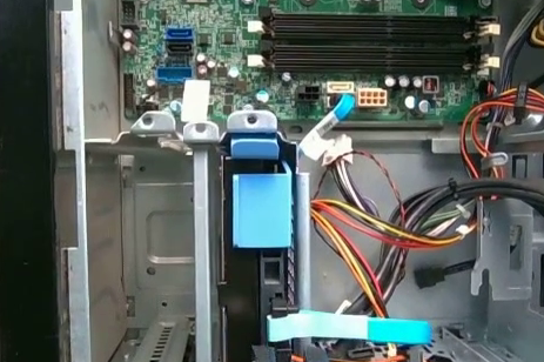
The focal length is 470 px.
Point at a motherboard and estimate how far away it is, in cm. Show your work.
Position in the image: (286, 2)
Edge pixels: (121, 11), (490, 11)
Size in the image = 490 - 121 = 369 px
Real size: about 24.1 cm
Distance from the camera = focal length * real size / size in the image = 470 * 24.1 / 369 = 30.7 cm
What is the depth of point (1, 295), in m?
0.145
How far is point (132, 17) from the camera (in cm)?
28.8
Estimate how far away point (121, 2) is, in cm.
28.7
